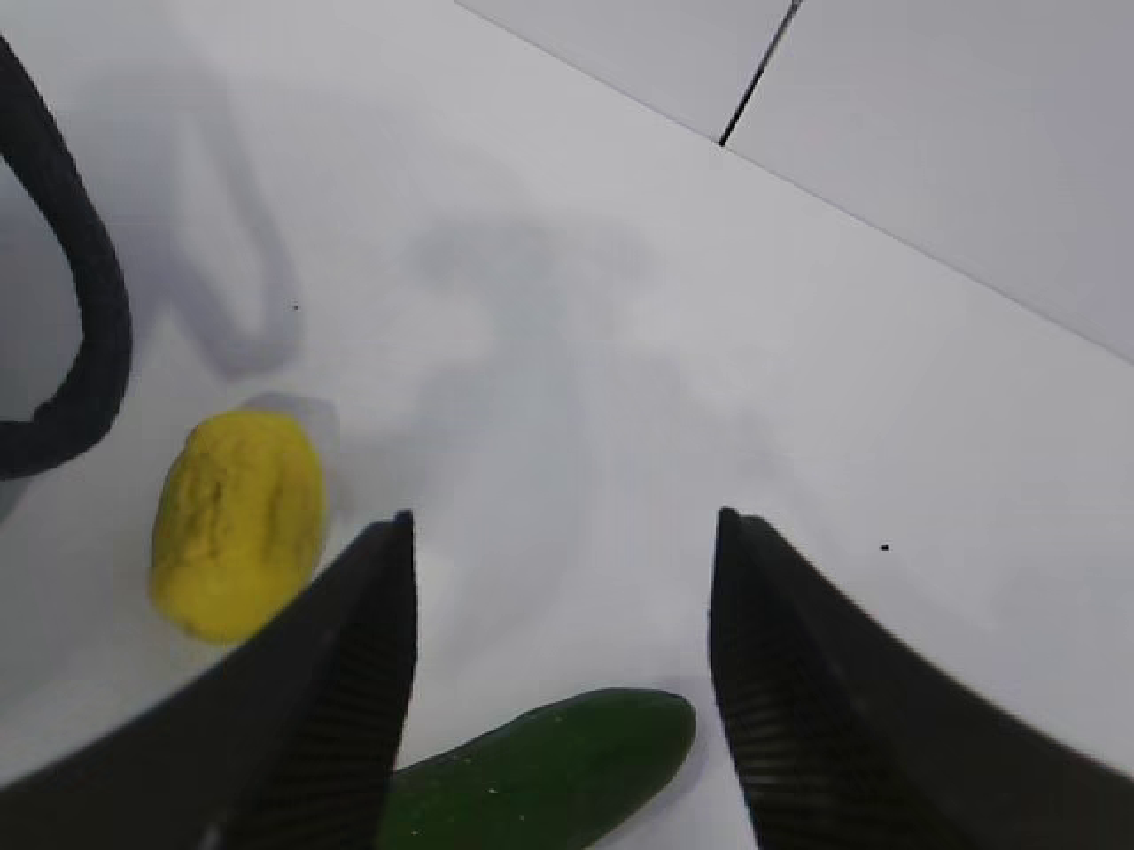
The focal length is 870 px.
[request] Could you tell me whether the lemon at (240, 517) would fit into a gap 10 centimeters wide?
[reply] yes
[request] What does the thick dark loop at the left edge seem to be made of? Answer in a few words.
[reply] Fabric or webbing
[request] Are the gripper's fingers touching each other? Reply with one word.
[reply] No
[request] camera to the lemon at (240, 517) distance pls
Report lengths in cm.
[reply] 24.0
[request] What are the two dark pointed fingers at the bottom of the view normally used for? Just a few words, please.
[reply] Gripping and picking up objects
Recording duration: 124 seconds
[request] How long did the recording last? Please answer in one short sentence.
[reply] The recording lasted 124 seconds.
